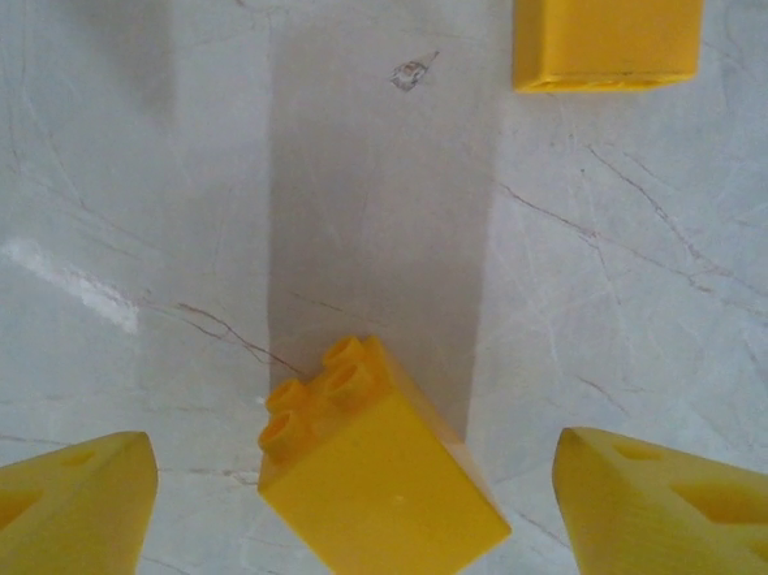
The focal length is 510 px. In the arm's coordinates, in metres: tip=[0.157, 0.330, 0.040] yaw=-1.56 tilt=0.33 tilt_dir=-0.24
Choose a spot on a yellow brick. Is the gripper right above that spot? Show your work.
Yellow brick: at (379, 478)
Going straight down, the gripper lands at: (353, 457)
Gap right in the image ≈ 0.004 m
Gap up in the image ≈ -0.004 m
Image right, in the arm's axes = (cos(yaw), sin(yaw)) = (cos(-1.56), sin(-1.56)) = (0.011, -1.000)
Image up, in the arm's axes = (-sin(yaw), cos(yaw)) = (1.000, 0.011)
Move = gap right × image right + gap up × image up = 0.004 × (0.011, -1.000) + (-0.004) × (1.000, 0.011) = (-0.004, -0.004) m
Goal = tip + move = (0.157, 0.330) + (-0.004, -0.004) = (0.153, 0.326) m
Length of the move = √((-0.004)² + (-0.004)²) = 0.006 m
Lined up (within 0.02 m)? 0.006 < 0.02, so yes
